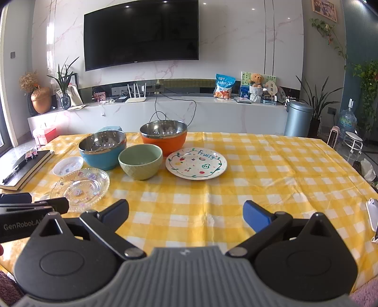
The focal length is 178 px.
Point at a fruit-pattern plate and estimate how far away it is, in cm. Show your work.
Pixel: (195, 162)
Edge pixels: (165, 163), (227, 163)
Size in the image = 227 - 165 = 62 px
True size ≈ 14.8 cm
Depth = focal length · true size / size in the image = 178 · 14.8 / 62 = 42.5 cm
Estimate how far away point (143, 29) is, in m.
1.32
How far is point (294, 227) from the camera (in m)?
0.08
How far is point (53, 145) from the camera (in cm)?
55.6
